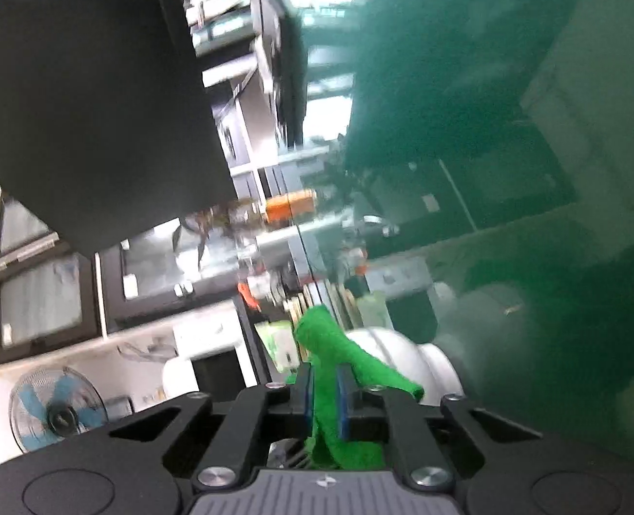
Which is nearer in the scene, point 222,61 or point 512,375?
point 512,375

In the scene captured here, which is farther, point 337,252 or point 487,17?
point 337,252

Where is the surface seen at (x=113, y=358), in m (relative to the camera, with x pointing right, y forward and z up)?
(-0.897, 1.370, -0.425)

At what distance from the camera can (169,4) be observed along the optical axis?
11.33 inches

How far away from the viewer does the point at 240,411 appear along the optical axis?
79mm

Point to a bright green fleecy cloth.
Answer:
(327, 360)

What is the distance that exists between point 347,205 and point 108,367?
149.1 cm

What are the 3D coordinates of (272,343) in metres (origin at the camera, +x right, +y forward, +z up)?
(-0.101, 0.793, -0.191)

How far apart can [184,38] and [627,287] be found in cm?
44.7

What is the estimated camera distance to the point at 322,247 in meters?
0.522

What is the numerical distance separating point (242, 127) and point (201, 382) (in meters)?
1.344

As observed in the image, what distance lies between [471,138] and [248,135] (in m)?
1.851

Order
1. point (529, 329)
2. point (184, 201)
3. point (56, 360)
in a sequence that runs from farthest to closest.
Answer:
point (56, 360) → point (184, 201) → point (529, 329)

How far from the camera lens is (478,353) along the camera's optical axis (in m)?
0.162

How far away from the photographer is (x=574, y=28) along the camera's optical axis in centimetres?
6.2

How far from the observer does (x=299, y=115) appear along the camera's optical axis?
1.368 feet

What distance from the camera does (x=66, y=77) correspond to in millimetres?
302

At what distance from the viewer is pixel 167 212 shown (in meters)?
0.627
